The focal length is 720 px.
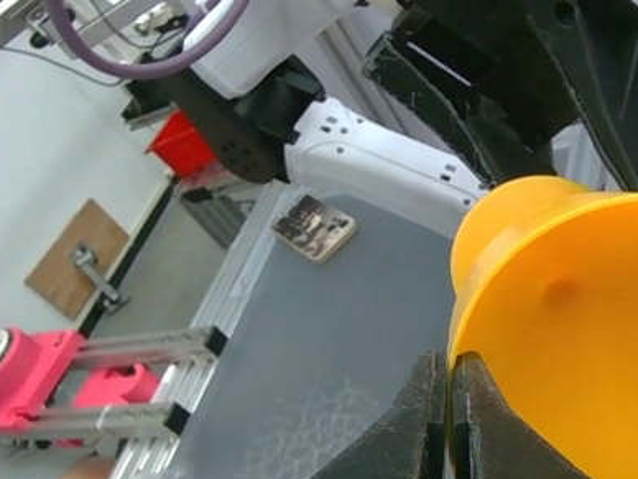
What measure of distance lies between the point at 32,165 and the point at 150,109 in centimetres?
128.8

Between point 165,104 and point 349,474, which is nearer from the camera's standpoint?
point 349,474

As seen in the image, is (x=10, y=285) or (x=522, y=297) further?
(x=10, y=285)

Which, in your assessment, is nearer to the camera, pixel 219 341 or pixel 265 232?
pixel 219 341

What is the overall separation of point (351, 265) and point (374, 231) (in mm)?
57

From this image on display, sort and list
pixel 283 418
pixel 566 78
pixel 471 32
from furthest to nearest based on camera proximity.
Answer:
pixel 283 418
pixel 471 32
pixel 566 78

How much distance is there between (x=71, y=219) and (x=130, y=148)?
0.44 metres

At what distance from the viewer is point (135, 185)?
3.26 meters

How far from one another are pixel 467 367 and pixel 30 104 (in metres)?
3.01

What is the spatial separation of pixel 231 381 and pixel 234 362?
3.0 centimetres

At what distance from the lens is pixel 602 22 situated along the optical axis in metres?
0.27

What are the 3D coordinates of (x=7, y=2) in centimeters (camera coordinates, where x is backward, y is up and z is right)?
(-112.4, 33.0, -42.7)

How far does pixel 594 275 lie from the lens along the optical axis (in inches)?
7.00

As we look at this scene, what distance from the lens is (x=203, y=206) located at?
1442 millimetres

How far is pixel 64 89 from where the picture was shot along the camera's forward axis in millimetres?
3033

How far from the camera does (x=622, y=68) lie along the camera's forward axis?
27.2 cm

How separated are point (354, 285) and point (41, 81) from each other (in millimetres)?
2442

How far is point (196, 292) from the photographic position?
272.0 centimetres

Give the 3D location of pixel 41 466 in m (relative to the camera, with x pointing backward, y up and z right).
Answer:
(-1.013, -0.304, -0.362)

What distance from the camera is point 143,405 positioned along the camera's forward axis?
877 mm

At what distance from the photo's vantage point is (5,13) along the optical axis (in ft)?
3.69

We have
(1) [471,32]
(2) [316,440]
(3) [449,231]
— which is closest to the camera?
(1) [471,32]

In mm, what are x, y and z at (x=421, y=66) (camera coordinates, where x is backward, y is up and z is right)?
(-305, 73, 44)
